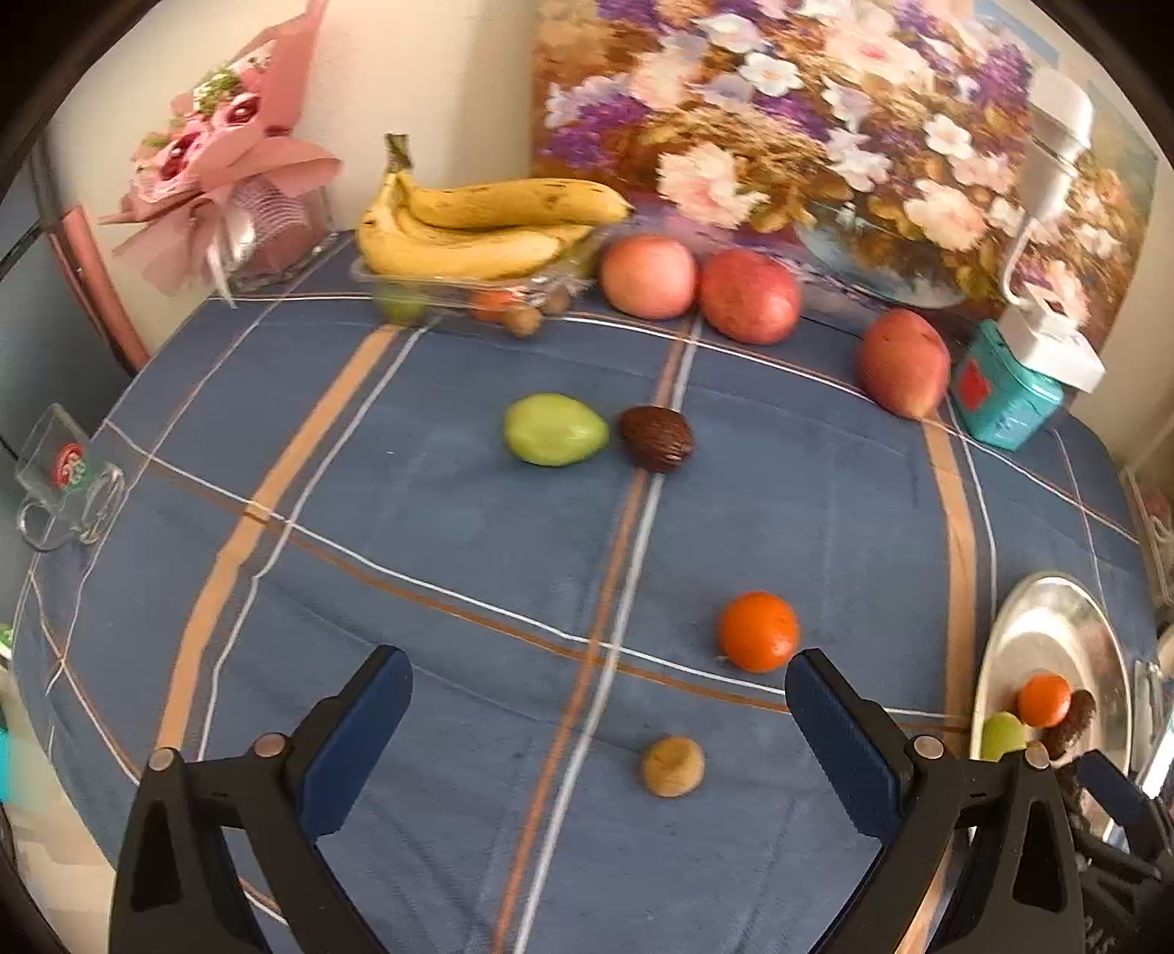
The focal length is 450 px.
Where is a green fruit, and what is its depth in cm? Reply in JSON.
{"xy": [548, 428], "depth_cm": 22.6}
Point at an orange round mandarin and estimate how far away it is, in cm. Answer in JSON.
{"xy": [760, 624], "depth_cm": 17.7}
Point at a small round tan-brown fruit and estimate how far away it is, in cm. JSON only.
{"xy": [674, 763], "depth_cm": 15.6}
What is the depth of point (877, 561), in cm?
21.6
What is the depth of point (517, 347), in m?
0.295
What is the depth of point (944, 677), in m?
0.182
